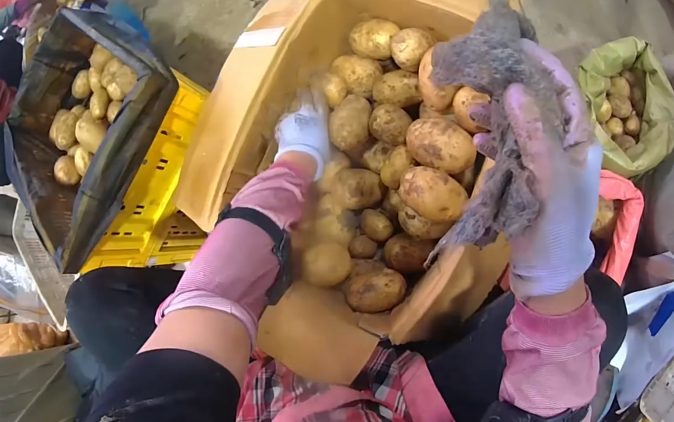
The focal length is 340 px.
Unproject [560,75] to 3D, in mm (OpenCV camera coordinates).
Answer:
(144, -83, 171)

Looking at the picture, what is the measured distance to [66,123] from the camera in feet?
2.117

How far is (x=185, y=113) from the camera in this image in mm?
529

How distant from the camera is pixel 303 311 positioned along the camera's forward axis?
17.90 inches

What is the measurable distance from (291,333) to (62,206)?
0.587m

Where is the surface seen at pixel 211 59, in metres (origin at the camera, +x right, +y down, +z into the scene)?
(-0.373, -0.455, 0.907)

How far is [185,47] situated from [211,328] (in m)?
1.029

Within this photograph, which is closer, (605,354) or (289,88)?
(605,354)

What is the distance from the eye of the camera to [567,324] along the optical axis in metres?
0.184

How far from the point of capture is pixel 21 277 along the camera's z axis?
80.2cm

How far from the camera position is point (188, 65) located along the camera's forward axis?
943 mm

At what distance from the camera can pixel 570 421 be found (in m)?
0.200

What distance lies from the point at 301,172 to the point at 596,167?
14.09 inches

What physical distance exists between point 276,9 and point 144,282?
0.480 meters

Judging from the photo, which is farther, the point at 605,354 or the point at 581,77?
the point at 581,77

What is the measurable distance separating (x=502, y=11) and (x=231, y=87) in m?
0.443

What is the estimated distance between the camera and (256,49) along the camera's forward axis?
48.8 cm

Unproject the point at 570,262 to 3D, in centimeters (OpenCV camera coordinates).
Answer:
(14.3, 3.3, 17.1)

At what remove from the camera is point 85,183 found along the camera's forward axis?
433 mm

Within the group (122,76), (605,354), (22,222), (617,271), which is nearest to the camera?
(605,354)

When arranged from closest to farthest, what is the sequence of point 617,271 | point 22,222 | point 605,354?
point 605,354 < point 617,271 < point 22,222

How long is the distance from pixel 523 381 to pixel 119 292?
0.467 m
